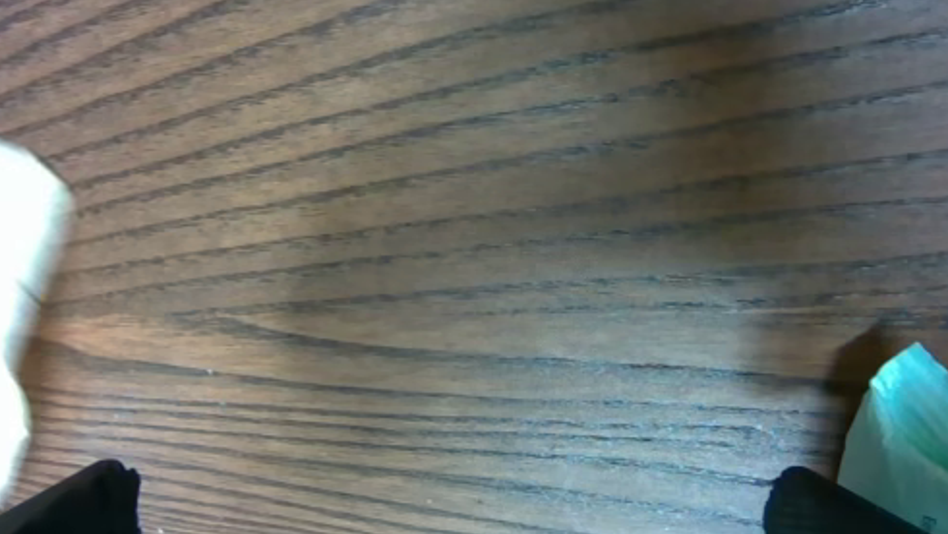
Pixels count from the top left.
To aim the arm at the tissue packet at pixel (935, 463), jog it 7.0 centimeters right and 0.6 centimeters up.
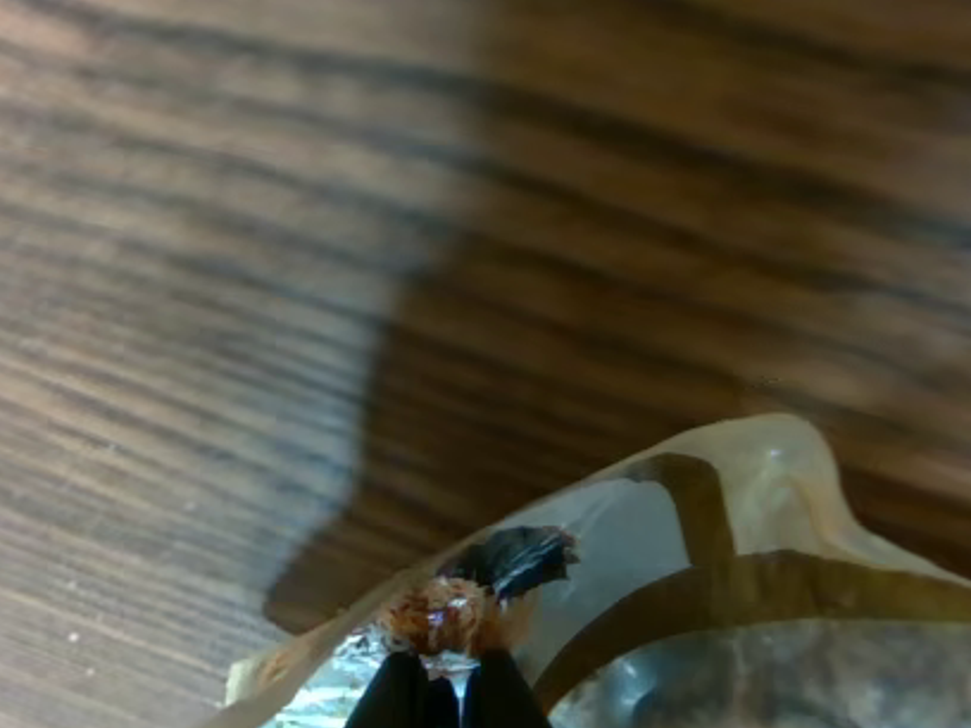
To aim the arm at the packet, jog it 4.0 centimeters right and 1.2 centimeters up.
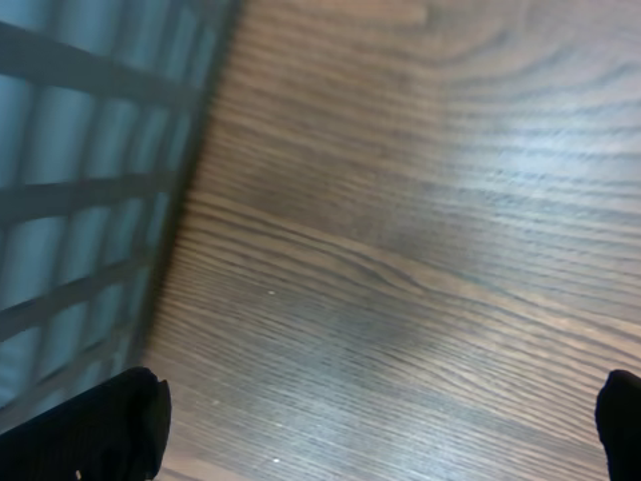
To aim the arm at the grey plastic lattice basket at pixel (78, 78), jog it 7.5 centimeters left and 6.1 centimeters up.
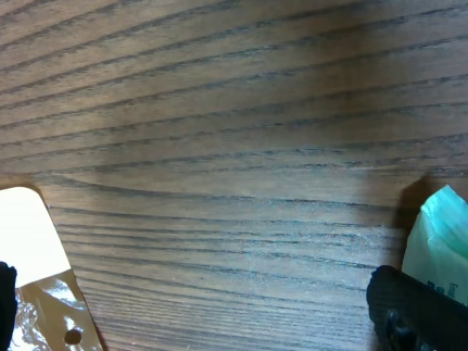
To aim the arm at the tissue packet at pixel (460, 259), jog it 6.7 centimeters right and 1.0 centimeters up.
